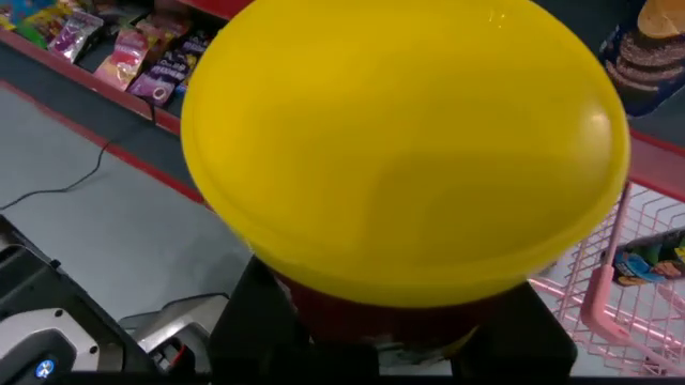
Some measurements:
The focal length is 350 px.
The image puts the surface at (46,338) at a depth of 0.35 m.
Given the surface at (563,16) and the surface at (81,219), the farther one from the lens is the surface at (81,219).
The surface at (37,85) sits 1.38 m from the camera.
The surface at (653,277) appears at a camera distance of 0.49 m.
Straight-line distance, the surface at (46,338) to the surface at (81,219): 1.09 m.
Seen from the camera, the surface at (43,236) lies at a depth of 1.23 m.
